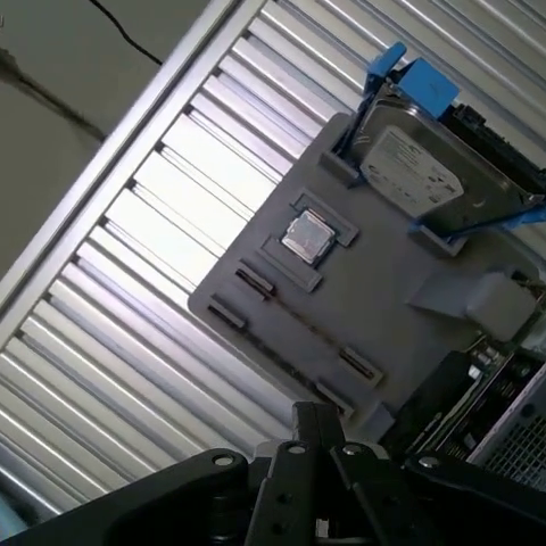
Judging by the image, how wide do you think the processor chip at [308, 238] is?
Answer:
Best guess: 3.5 centimetres.
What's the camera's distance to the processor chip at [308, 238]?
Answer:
35.4 centimetres or so.
